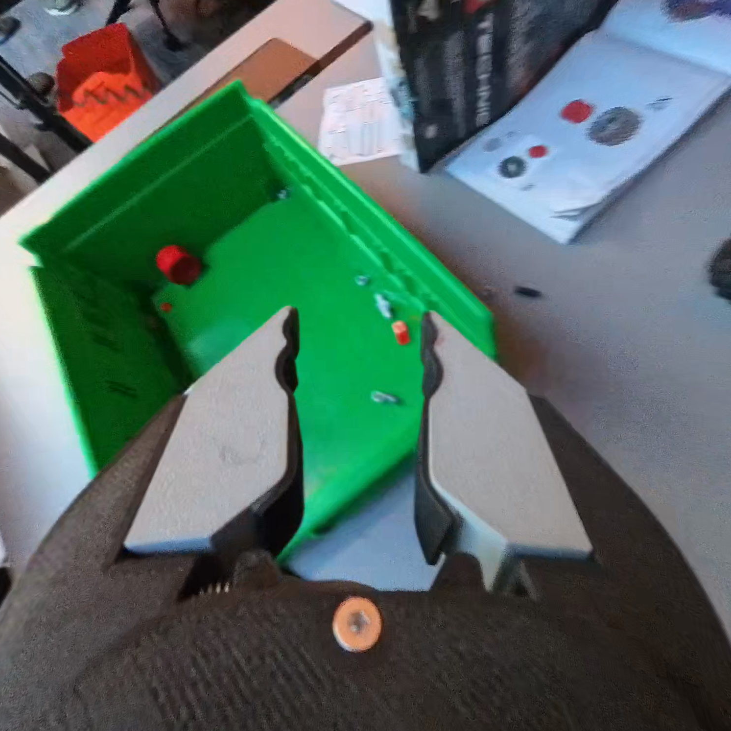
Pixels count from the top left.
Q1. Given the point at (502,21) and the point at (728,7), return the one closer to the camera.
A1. the point at (502,21)

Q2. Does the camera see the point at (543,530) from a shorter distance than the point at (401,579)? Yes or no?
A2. yes

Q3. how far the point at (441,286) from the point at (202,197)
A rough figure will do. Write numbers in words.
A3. twenty-five centimetres

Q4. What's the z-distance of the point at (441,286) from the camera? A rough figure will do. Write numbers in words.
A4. twenty centimetres

